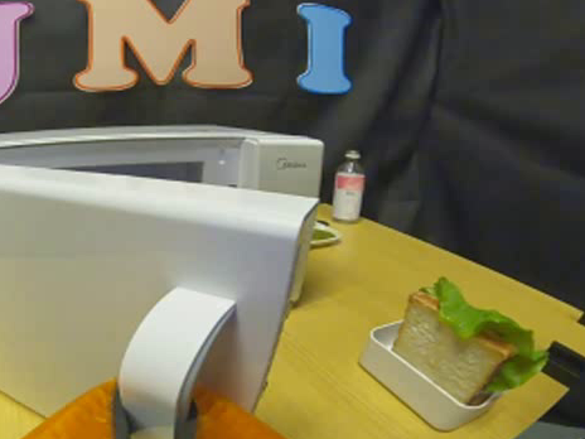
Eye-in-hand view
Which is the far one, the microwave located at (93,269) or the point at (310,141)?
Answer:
The point at (310,141), I'd say.
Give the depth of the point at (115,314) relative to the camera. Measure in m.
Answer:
About 0.143 metres.
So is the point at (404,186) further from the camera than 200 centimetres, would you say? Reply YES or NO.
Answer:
NO
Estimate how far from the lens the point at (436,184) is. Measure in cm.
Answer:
I'd estimate 103.8 centimetres.
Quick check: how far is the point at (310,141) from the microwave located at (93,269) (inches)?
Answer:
I'd say 11.3 inches.
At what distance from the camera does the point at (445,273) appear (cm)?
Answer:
64.6 centimetres from the camera.
